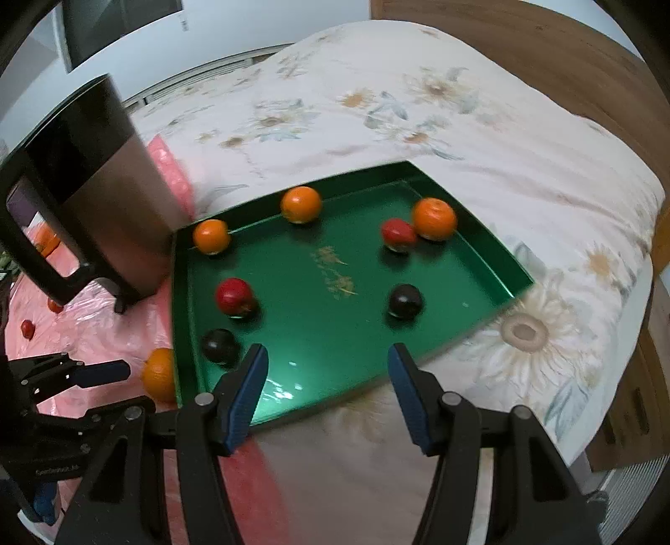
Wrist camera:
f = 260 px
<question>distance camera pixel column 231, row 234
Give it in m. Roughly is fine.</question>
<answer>Estimated at 0.28 m.</answer>
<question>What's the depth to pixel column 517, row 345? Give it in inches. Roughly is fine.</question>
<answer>Approximately 7 in.</answer>
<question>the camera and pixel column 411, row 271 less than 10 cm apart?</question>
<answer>no</answer>
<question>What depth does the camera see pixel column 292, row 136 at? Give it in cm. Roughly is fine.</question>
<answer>About 40 cm.</answer>
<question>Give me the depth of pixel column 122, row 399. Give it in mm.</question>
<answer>Pixel column 122, row 399 sits about 159 mm away.</answer>
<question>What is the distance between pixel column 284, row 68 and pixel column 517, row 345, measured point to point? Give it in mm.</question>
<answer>Straight line: 973 mm.</answer>
